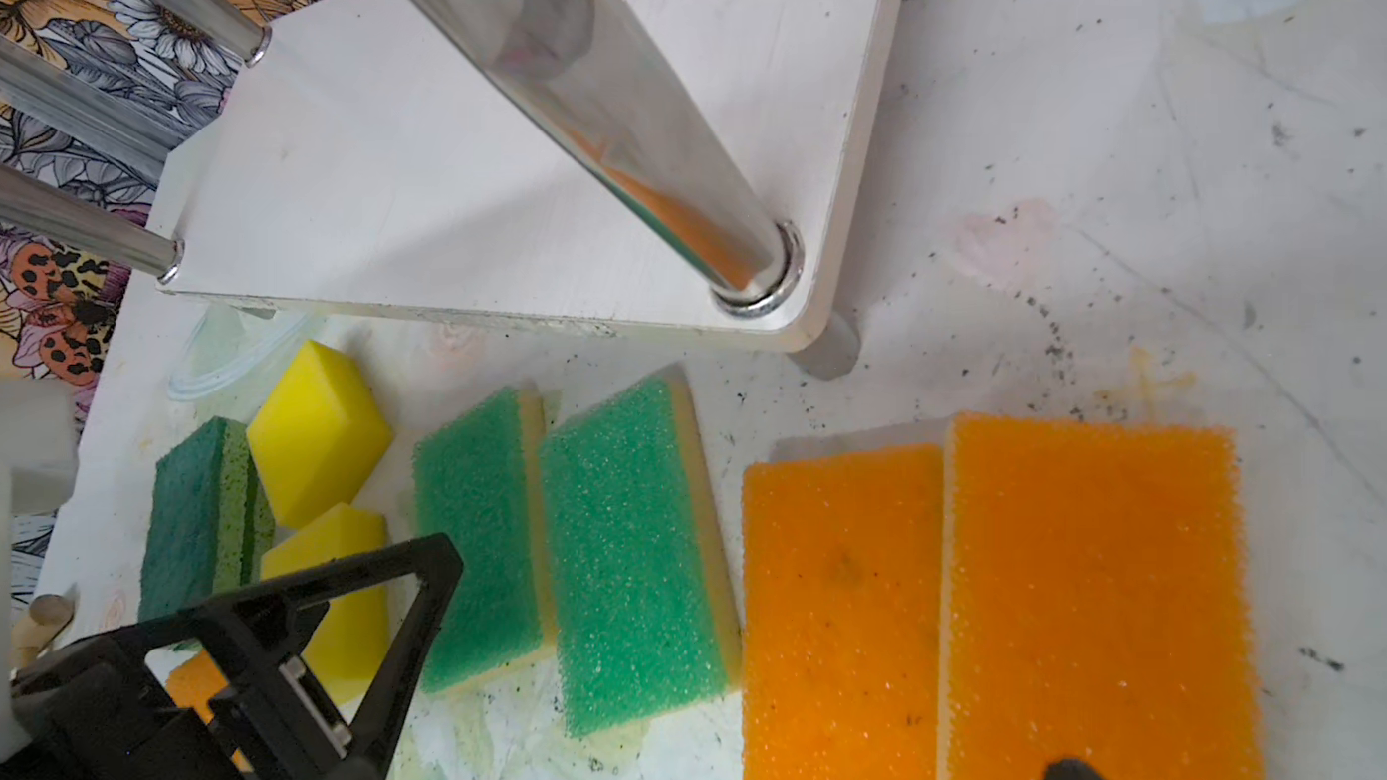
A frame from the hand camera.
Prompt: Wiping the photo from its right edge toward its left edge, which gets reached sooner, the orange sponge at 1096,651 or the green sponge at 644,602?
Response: The orange sponge

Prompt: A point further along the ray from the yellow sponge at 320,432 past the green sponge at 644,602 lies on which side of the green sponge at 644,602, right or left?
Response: Right

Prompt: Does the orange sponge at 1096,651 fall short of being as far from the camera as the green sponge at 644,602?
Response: Yes

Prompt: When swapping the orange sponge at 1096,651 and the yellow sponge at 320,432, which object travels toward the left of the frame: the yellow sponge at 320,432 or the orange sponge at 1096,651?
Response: The orange sponge

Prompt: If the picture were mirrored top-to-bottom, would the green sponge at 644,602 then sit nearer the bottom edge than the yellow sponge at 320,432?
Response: No

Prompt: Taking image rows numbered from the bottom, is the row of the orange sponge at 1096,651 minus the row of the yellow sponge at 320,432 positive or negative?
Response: Negative

